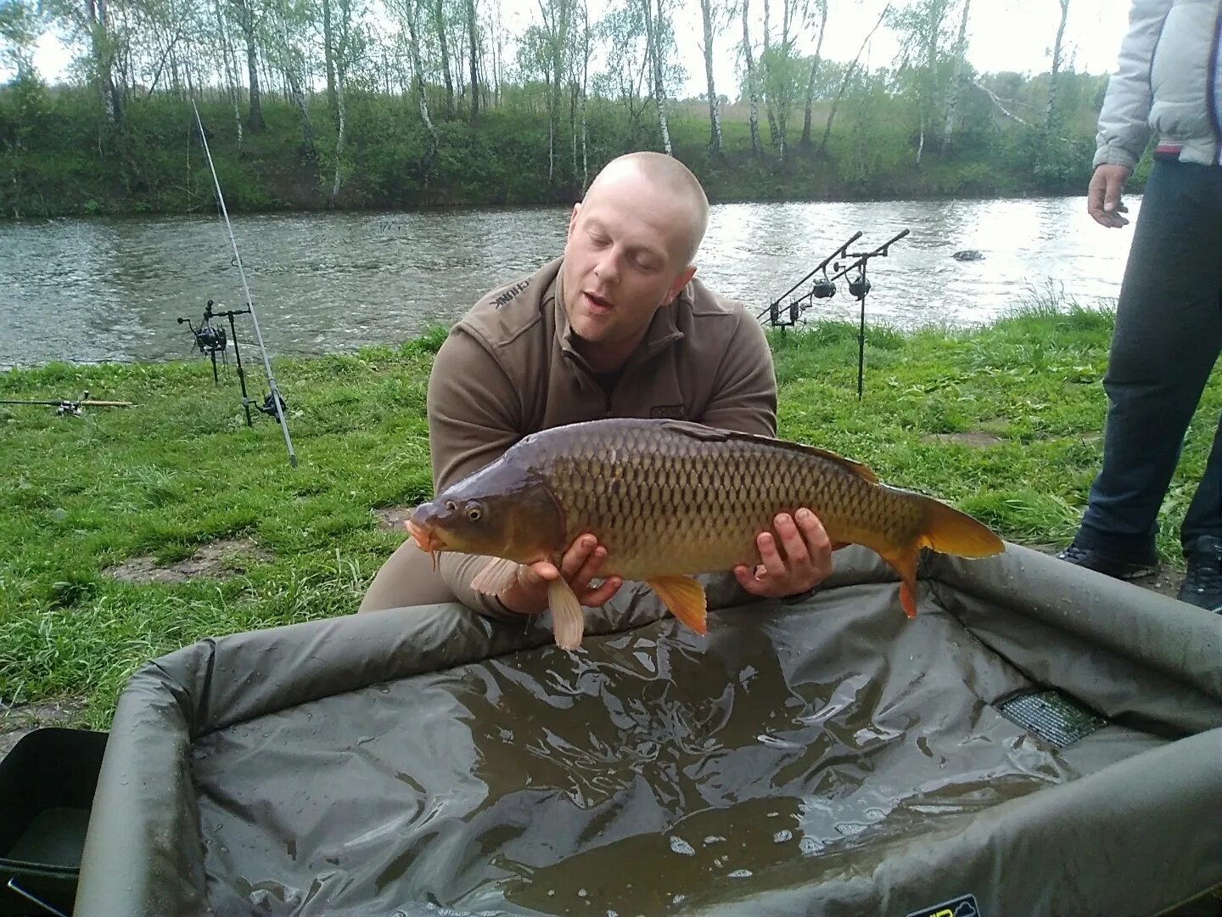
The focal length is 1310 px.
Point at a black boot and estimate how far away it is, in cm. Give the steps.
Location: (1110, 563)
Opposite edges: (1058, 554), (1155, 570)
Size in pixels = √((1155 − 1058)² + (570 − 554)²) = 98 px
Actual size ≈ 20.0 cm
Depth = focal length × actual size / size in pixels = 1310 × 20.0 / 98 = 267.3 cm
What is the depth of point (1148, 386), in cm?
254.9
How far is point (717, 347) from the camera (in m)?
2.348
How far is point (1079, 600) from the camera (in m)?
2.206
